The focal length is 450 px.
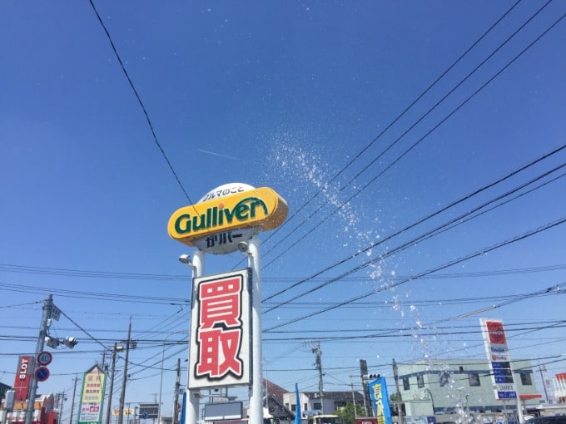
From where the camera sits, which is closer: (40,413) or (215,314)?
(215,314)

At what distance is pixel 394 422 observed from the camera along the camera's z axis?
134ft

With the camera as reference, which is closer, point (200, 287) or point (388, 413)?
point (200, 287)

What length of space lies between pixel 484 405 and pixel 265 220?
45.7m

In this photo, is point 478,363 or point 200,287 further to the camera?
point 478,363

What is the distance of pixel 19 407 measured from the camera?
34.5 metres

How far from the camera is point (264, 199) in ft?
38.3

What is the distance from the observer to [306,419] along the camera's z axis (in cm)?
5844

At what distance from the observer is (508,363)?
32.5 meters

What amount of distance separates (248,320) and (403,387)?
46.3 meters

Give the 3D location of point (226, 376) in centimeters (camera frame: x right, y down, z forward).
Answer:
(-134, 392, 1076)

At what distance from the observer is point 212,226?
12336 mm

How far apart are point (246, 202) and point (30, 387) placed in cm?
1491

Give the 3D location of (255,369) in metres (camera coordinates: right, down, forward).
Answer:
(-0.64, 3.72, 10.63)

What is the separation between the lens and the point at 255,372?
10.6 meters

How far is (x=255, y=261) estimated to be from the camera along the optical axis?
1166cm

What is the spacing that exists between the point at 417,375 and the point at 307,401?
27.6 meters

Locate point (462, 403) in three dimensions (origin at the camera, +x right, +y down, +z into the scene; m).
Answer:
(19.90, 21.28, 50.03)

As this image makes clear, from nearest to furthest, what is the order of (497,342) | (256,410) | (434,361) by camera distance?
(256,410), (497,342), (434,361)

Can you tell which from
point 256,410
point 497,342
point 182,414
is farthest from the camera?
point 497,342

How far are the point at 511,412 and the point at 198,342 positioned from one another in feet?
123

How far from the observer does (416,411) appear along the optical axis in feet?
155

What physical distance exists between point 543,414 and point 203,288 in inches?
1693
